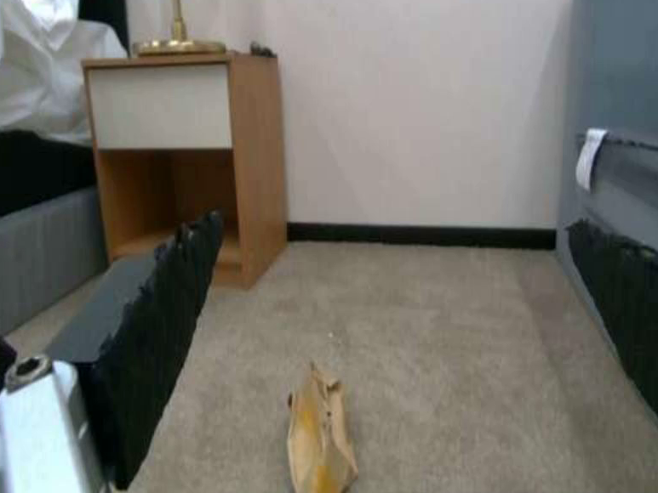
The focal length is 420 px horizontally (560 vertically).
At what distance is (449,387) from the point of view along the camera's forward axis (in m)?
0.72

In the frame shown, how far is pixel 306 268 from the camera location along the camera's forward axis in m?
1.19

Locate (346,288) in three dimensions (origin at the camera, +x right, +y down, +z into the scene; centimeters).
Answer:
(4.9, 8.1, 107.0)

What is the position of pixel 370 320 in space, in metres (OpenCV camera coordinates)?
(0.095, 0.123, 0.927)

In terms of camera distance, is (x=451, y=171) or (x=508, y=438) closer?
(x=508, y=438)

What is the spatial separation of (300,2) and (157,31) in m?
0.47

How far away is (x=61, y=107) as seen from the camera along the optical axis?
107.5 cm

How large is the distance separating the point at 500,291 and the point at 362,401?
1.585 feet

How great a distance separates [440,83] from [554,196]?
41.6 centimetres

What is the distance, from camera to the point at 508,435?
618mm

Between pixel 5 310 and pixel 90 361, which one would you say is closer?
pixel 90 361

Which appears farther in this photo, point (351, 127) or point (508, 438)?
point (351, 127)

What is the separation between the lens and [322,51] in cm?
123.9

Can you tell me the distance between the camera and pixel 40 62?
0.91 meters

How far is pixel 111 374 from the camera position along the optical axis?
7.6 cm

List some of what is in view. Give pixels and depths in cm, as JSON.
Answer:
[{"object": "packet", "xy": [322, 436], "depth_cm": 55.5}]

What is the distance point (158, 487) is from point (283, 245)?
78.2cm

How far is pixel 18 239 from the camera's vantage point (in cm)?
96.0
